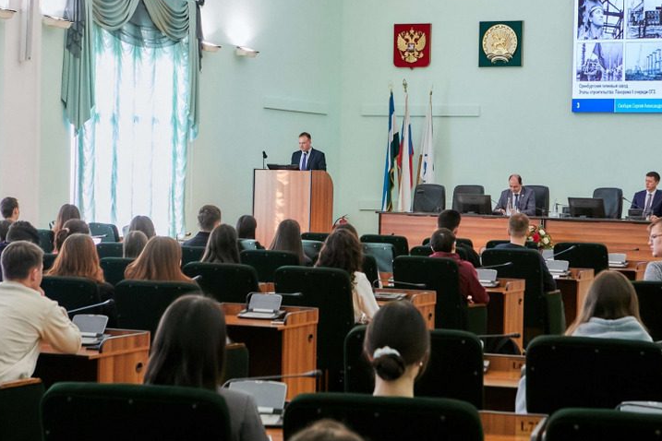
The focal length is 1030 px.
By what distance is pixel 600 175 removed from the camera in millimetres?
14422

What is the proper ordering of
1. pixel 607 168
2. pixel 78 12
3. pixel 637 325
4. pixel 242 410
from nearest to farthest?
1. pixel 242 410
2. pixel 637 325
3. pixel 78 12
4. pixel 607 168

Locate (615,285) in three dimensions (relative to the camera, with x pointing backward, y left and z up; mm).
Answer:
(-3731, -1036, -237)

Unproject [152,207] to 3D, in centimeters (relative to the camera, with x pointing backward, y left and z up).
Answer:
(-1291, 222, 17)

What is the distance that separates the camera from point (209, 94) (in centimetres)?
1361

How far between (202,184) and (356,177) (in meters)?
3.21

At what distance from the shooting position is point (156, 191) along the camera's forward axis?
42.6 feet

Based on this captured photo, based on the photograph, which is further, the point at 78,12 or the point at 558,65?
the point at 558,65

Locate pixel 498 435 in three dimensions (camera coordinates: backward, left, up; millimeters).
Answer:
(-3157, -512, -657)

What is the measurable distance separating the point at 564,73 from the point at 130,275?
10445 mm

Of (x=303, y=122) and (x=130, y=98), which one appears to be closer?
(x=130, y=98)

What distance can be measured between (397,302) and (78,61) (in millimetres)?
9162

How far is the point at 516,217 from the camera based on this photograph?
26.3 feet

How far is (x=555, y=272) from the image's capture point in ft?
25.9

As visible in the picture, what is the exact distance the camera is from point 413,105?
15.6 metres

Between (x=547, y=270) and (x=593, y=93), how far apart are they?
745 cm

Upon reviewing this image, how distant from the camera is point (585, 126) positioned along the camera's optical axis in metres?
14.5

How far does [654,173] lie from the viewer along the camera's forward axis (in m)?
12.5

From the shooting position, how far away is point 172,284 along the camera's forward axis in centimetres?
498

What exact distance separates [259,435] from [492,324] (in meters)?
4.69

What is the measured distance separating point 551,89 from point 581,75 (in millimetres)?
491

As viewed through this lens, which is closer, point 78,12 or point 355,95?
point 78,12

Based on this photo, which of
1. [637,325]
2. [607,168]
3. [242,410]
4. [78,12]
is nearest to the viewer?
[242,410]
